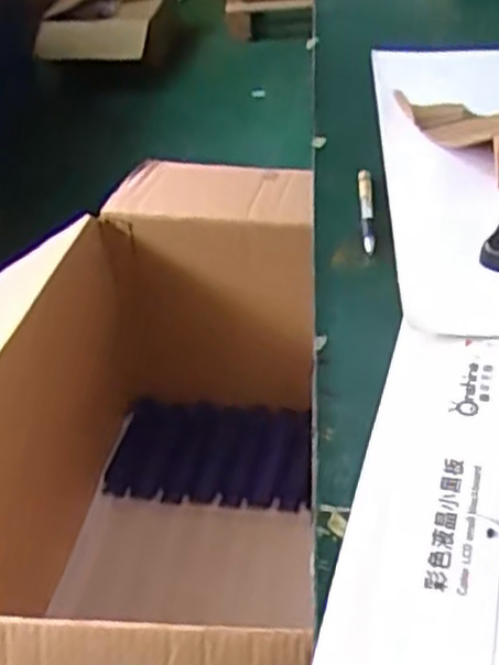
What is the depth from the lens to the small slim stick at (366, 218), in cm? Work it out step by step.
Edges: (363, 169), (370, 256)
Physical span across the view ≈ 7.6 cm
Span in pixels = √((370 - 363)² + (256 - 169)²) = 87 px
Focal length ≈ 830 px
Depth = focal length × physical span / span in pixels = 830 × 7.6 / 87 = 72.5 cm
